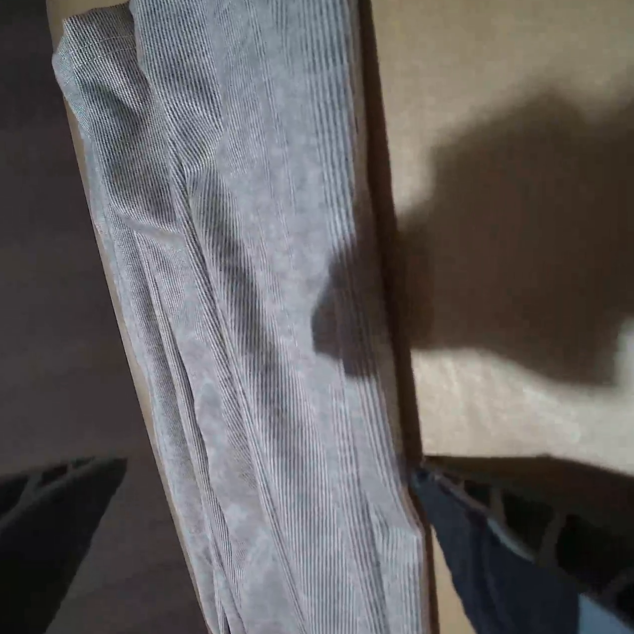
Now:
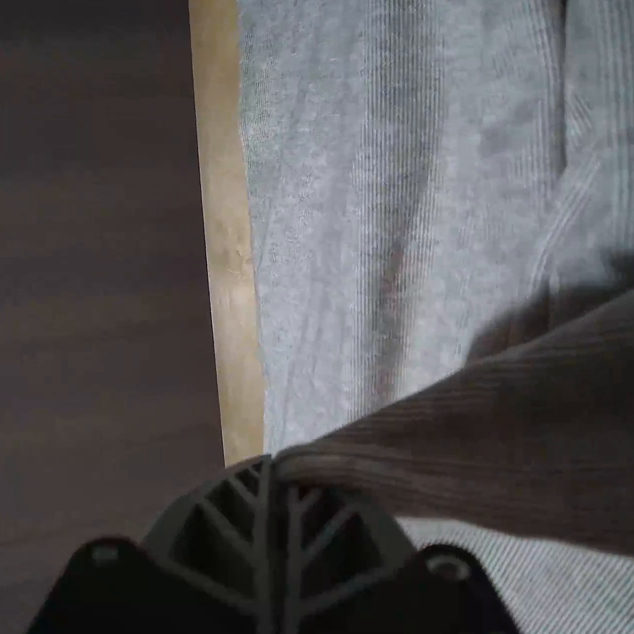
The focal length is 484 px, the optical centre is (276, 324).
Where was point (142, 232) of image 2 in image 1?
[80, 288]
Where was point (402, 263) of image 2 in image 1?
[149, 295]
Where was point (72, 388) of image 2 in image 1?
[38, 432]
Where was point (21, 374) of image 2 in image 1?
out of view
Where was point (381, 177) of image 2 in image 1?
[127, 254]
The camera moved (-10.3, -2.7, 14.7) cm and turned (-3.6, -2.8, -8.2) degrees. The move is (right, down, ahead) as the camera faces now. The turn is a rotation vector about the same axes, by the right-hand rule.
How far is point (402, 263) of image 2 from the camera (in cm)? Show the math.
Same point in image 1: (149, 295)
Lens distortion: small
Corrected for the turn = (149, 295) rotated by (3.6, 2.8, 8.2) degrees = (181, 249)
Shift in x = 181 - 402 = -221 px
Pixels from centre = 181 - 276 = -95 px
Depth = (focal length * move right - pixels from centre * move ahead) / shift = (484 * (-10.3) - (-95) * 14.7) / (-221) = (-4985.2 - (-1396.5)) / (-221) = -3588.7 / (-221) = 16.2 cm
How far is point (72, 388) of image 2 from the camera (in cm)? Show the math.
Same point in image 1: (38, 432)
Lens distortion: too large to triangulate
Estimated depth ≈ 96.6 cm
